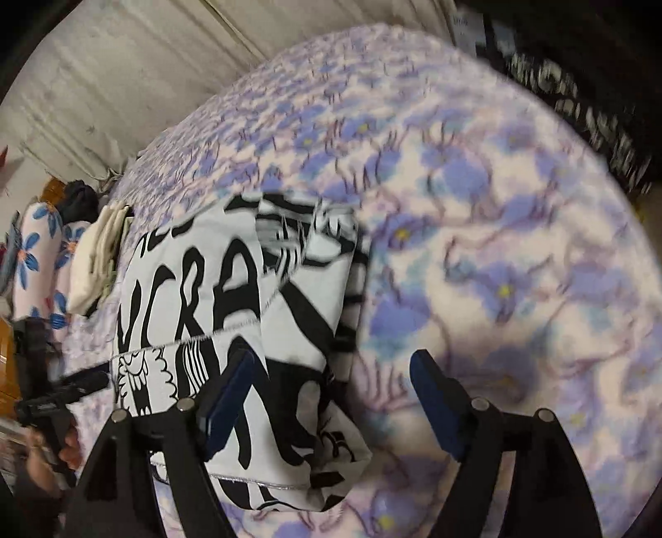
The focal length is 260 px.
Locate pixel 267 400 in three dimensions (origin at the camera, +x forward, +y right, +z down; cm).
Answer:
(13.8, -3.8, 7.0)

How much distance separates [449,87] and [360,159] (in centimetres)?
19.9

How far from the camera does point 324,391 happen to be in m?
0.147

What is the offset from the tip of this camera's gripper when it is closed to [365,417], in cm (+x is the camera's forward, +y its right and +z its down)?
(2.4, 2.2, 5.4)

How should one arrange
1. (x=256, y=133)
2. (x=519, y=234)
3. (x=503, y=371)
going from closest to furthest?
(x=503, y=371) → (x=519, y=234) → (x=256, y=133)

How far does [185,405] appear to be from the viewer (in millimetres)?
68

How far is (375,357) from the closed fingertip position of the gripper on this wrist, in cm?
5.3

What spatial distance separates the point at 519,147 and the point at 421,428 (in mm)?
272

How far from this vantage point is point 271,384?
142 millimetres

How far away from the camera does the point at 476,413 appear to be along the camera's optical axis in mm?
63

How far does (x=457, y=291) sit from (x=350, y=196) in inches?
5.64

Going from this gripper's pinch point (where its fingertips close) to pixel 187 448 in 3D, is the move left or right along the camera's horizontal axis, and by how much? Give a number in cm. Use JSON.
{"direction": "left", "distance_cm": 4.1}

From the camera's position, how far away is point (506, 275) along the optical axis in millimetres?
155

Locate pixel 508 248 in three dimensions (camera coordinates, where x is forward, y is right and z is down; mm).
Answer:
(162, 138, -28)

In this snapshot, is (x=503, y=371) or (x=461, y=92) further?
(x=461, y=92)

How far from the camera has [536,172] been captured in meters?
0.164

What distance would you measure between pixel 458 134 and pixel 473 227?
12.8cm

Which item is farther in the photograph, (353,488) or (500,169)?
(500,169)

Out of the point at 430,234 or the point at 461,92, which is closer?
the point at 430,234

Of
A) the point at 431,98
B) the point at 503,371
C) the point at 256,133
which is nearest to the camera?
the point at 503,371

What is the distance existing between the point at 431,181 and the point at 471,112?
0.135m

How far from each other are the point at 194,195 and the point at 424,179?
0.384 m

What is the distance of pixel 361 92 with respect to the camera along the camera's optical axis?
33.1 centimetres

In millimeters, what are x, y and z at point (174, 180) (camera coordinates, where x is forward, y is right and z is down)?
(485, -375, -246)

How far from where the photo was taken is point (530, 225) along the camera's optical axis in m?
0.158

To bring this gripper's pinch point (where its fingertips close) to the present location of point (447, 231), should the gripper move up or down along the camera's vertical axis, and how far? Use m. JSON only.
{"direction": "up", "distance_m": 0.079}

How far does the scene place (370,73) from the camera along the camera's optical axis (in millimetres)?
349
